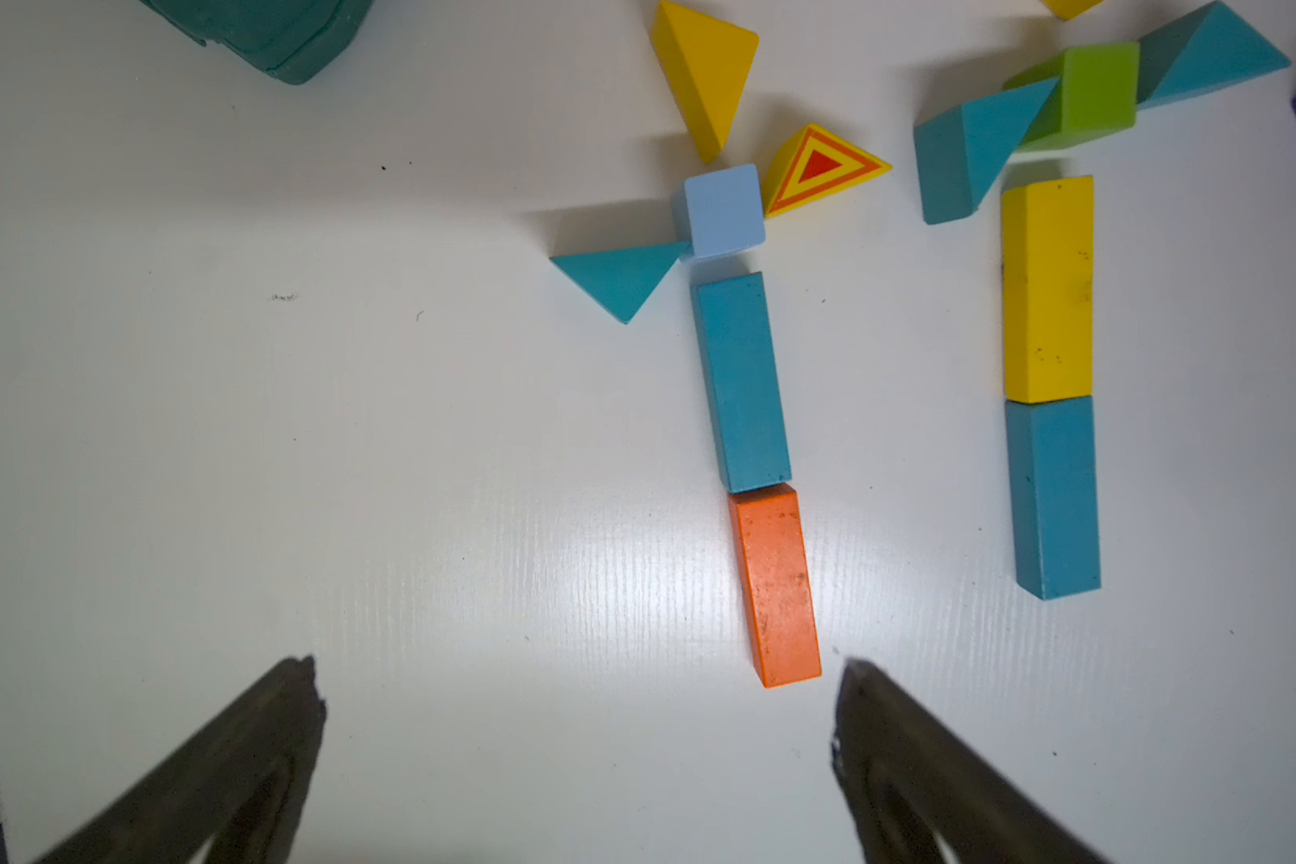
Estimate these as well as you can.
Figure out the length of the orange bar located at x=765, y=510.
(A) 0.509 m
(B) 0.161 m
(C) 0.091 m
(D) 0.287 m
C

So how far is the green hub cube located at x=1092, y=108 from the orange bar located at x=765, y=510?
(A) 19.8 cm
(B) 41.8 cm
A

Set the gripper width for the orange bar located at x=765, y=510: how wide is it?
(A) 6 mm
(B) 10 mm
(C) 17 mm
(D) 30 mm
D

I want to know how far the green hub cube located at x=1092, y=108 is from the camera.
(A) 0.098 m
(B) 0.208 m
B

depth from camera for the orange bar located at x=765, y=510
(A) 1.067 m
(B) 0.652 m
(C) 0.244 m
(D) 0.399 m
C

